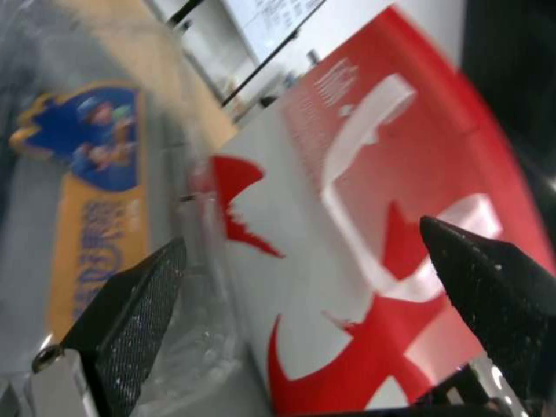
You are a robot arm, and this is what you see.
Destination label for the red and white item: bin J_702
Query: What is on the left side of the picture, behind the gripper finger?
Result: It is a clear plastic package with an orange and blue label.
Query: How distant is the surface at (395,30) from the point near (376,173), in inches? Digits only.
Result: 4.5
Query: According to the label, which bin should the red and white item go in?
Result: Bin J_702
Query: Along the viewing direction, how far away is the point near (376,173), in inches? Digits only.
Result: 10.0
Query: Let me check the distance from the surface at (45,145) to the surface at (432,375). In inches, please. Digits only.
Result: 13.6
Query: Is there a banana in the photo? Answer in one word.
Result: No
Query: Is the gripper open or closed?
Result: The gripper is open, with its two fingers spread apart.
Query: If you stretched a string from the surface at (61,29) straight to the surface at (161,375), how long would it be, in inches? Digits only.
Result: 10.3
